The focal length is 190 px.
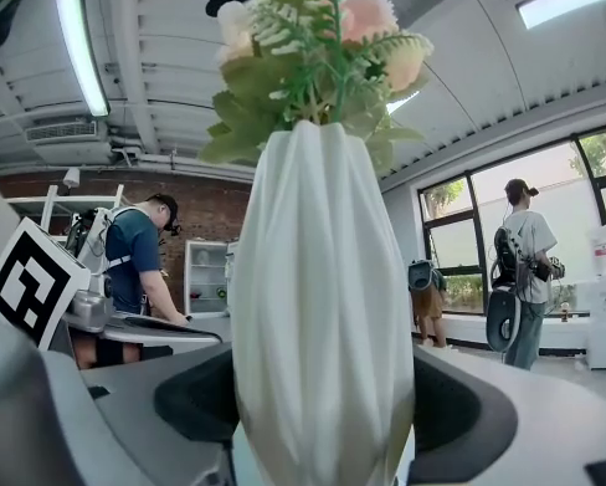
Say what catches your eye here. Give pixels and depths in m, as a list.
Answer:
- white ribbed vase (323,316): 0.075 m

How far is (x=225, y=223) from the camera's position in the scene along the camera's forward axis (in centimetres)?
268.0

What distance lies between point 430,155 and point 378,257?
3389 millimetres

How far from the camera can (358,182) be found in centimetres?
9.3

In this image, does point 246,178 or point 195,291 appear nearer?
point 195,291

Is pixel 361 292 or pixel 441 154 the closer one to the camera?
pixel 361 292

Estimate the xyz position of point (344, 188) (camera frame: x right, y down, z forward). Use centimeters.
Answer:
(2.0, -2.8, 9.0)

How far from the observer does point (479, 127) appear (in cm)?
164.6

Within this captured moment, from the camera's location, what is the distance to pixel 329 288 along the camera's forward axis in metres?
0.077

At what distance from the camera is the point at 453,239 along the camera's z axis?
2.391 m

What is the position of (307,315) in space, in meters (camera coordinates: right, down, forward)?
(0.001, 0.031, 0.077)

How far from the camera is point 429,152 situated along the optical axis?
95.18 inches

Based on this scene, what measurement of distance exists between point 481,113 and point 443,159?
34.60 inches

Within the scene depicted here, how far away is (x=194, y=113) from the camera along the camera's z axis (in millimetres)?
1906

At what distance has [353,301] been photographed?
0.254 feet

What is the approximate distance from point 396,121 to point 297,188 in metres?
2.672

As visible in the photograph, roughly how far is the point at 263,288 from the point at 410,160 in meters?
3.495

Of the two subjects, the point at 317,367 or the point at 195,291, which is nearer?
the point at 317,367
